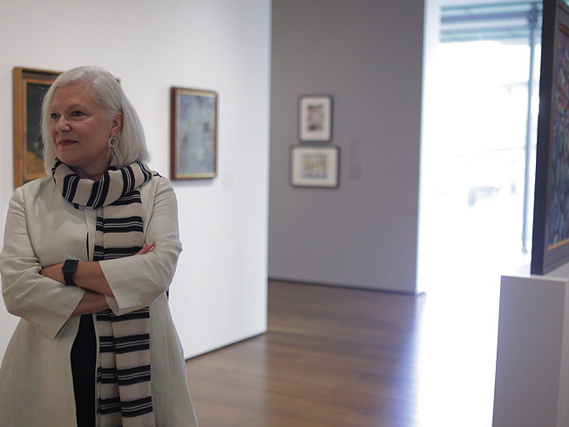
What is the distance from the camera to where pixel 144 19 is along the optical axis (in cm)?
512

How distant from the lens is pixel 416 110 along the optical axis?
845 cm

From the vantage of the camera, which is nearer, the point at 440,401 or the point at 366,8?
the point at 440,401

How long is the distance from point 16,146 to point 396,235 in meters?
5.32

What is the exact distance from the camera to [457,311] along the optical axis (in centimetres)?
773

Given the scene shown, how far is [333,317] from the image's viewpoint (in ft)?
23.9

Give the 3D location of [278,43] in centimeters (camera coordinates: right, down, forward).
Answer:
(-8, -206, 923)

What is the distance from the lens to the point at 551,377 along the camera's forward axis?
3580mm

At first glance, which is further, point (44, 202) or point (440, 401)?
point (440, 401)

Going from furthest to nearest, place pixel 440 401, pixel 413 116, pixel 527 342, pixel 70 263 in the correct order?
pixel 413 116 → pixel 440 401 → pixel 527 342 → pixel 70 263

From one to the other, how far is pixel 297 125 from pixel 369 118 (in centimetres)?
94

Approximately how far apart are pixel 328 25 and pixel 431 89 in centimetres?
141

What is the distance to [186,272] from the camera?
5.60 meters

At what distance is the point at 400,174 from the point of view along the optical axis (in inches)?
339

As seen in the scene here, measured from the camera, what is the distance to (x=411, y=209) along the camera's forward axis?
28.1 feet

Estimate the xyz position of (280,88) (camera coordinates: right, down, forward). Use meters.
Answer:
(-0.06, -1.52, 9.28)

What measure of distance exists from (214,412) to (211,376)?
2.52 feet

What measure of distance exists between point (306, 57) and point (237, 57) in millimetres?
3084

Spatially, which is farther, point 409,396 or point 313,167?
point 313,167

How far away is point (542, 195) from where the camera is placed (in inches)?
147

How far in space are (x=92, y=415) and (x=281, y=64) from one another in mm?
7550

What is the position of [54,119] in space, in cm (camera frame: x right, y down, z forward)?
(-64, -26, 211)

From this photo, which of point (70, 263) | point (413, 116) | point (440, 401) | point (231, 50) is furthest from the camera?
point (413, 116)
